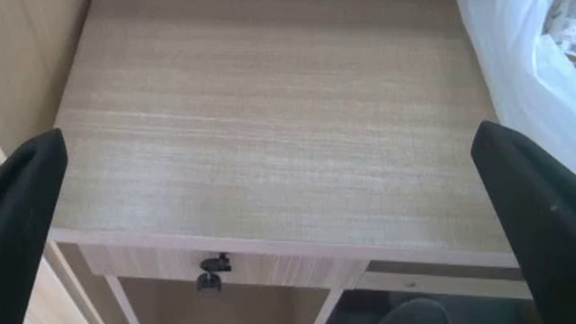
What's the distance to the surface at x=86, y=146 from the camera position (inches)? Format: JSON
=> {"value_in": 16.5}
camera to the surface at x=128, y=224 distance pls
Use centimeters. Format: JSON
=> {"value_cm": 38.6}
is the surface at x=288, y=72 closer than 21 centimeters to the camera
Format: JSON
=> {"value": false}
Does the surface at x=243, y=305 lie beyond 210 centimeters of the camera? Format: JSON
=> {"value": false}
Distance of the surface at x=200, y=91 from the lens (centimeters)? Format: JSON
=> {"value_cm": 46.7}
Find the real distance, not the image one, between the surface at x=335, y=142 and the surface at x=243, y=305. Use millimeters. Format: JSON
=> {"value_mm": 517}
